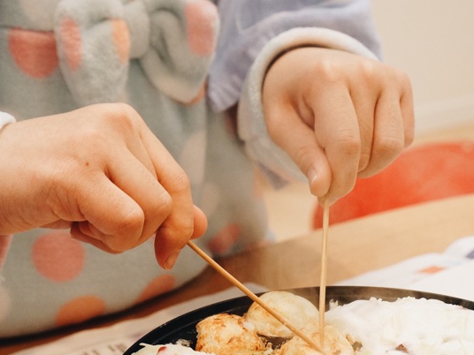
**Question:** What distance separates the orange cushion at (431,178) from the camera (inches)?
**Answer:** It's 46 in away.

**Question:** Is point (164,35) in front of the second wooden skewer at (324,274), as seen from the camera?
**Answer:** No

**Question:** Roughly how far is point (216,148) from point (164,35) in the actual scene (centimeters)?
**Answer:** The distance is about 13 cm.

